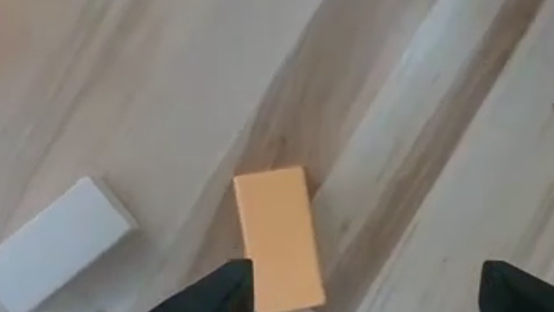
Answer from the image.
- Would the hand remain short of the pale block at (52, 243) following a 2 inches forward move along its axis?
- yes
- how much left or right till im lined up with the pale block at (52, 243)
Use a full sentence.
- With respect to the gripper tips, the lateral displacement of the pale block at (52, 243) is 4.9 inches to the left.
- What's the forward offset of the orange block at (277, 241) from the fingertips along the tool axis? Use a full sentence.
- Along where the gripper points, the separation between its tips and the orange block at (277, 241) is 4.4 inches.
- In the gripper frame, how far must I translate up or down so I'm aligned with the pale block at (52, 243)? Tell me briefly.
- Go 1.6 inches down.
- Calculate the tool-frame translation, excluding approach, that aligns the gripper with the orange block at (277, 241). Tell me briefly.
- Go 1.2 inches to the left and 1.6 inches down.
